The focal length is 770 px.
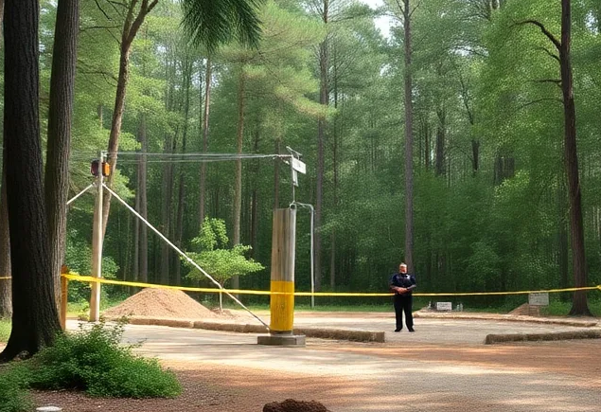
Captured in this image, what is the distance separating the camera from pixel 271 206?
54.7 metres

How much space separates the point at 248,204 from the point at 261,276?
621cm

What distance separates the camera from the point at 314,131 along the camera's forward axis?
5099 cm

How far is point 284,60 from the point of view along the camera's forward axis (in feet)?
119

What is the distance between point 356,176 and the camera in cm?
5334

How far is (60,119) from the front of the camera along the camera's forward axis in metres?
13.5

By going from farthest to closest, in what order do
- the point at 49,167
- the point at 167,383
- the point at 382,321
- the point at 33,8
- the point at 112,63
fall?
the point at 112,63, the point at 382,321, the point at 49,167, the point at 33,8, the point at 167,383

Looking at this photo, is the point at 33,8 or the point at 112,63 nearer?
the point at 33,8

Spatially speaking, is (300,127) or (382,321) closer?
(382,321)

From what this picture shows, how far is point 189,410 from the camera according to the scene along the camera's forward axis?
7.50 metres

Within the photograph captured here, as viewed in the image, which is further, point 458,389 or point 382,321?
point 382,321

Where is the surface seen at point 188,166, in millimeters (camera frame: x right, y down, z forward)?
(-7694, -2744, 54831)

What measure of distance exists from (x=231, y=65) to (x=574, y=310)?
827 inches

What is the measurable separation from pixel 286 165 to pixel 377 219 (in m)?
6.44

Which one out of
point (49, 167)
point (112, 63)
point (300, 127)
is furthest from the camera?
point (300, 127)

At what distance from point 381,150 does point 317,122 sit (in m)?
13.0

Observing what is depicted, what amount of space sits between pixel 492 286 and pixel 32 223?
36.6 m

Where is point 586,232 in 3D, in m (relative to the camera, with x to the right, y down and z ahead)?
(17.47, 1.62, 45.79)

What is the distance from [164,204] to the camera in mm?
50483

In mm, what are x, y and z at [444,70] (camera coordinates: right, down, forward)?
(8151, -7639, 43251)

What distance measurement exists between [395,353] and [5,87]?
24.1 feet

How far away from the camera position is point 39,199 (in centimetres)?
992

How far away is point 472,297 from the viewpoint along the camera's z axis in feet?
132
